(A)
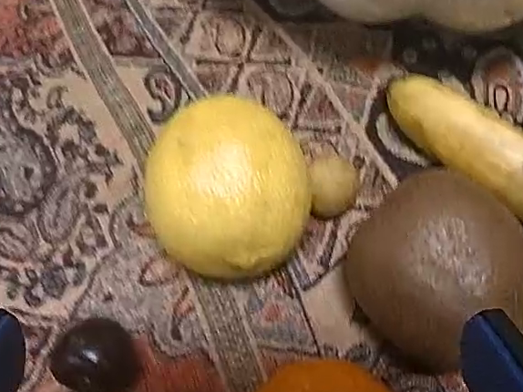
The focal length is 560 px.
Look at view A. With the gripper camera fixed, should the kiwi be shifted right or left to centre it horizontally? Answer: left
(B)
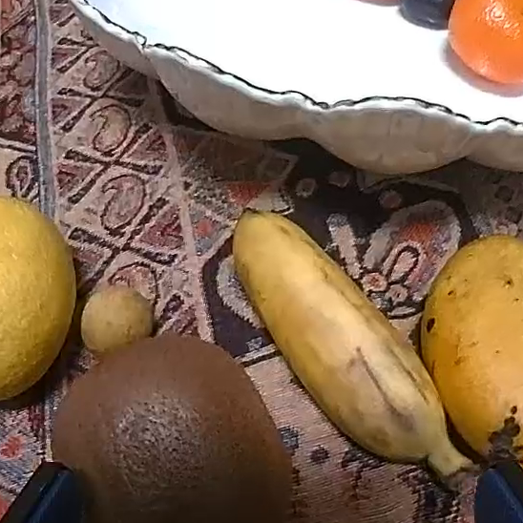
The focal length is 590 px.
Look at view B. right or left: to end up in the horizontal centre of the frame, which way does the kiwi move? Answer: right
